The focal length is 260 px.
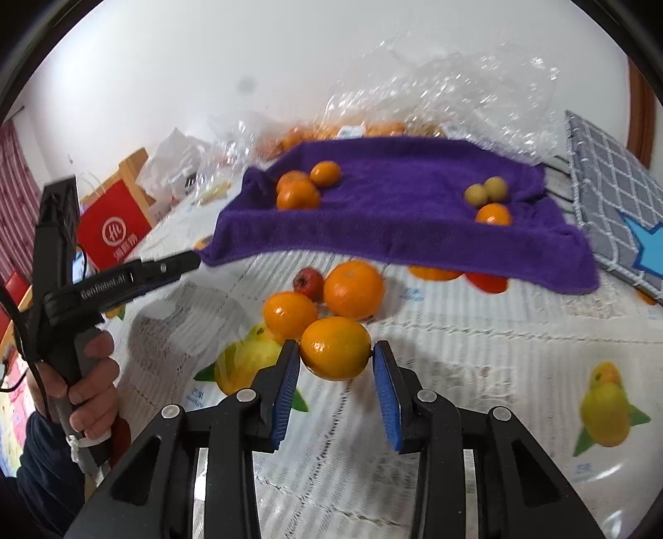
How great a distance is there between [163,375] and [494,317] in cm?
25.2

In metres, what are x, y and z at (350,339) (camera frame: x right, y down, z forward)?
(0.006, 0.026, 0.114)

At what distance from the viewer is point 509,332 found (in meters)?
0.137

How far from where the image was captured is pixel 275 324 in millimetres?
156

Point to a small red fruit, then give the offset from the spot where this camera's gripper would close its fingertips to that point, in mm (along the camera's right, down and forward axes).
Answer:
(308, 282), offset (-21, -36, 49)

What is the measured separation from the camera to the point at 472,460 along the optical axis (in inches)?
3.67

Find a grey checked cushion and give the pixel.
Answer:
[618, 199]

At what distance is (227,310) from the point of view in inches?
7.83

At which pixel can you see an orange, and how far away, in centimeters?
[335,348], 11.1 centimeters

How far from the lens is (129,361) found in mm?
176

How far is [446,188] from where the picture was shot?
25.2 centimetres

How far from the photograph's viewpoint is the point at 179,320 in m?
0.200

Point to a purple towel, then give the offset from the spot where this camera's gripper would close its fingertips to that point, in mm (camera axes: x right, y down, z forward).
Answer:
(394, 216), offset (41, -85, 49)

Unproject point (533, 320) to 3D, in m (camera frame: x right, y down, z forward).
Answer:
(0.136, 0.026, 0.137)

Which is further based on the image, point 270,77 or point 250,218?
point 270,77

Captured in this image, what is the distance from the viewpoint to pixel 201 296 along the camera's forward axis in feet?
0.714

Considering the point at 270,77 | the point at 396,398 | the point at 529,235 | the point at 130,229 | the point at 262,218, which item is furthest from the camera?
the point at 130,229

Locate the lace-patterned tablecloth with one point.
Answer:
[477,340]

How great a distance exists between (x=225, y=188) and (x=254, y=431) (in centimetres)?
41.9

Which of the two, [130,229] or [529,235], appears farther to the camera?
[130,229]

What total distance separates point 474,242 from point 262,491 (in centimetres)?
21.0

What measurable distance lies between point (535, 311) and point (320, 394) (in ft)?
0.518
